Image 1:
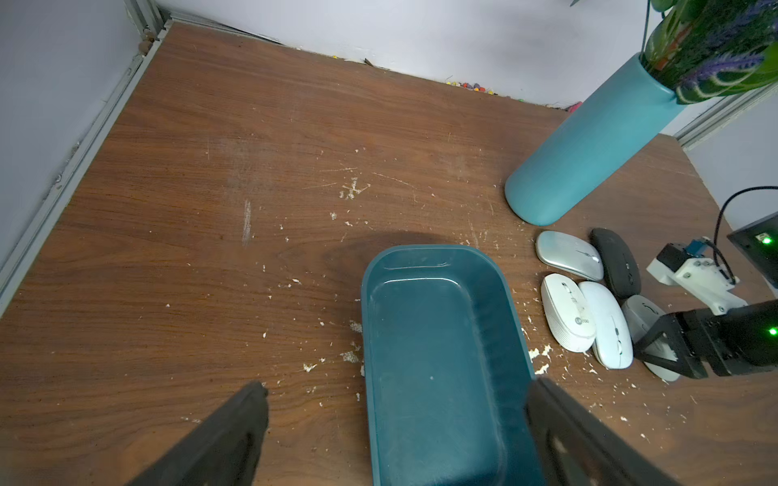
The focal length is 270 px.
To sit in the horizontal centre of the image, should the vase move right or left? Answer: Left
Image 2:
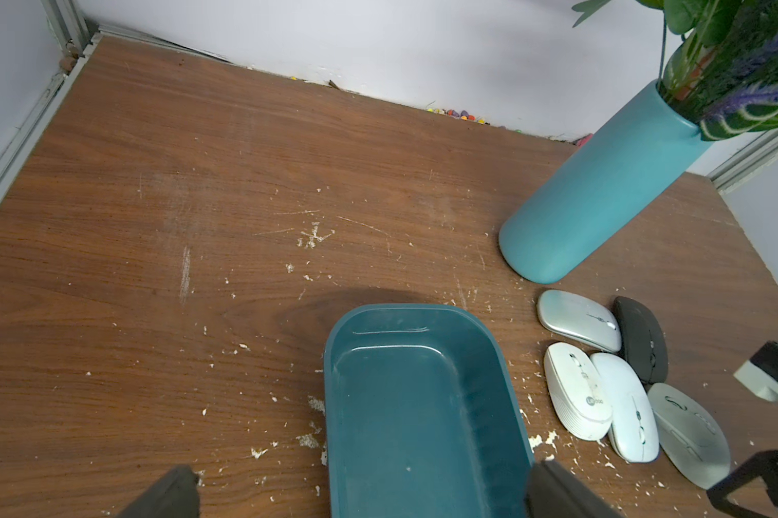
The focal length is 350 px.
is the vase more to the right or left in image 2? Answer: Right
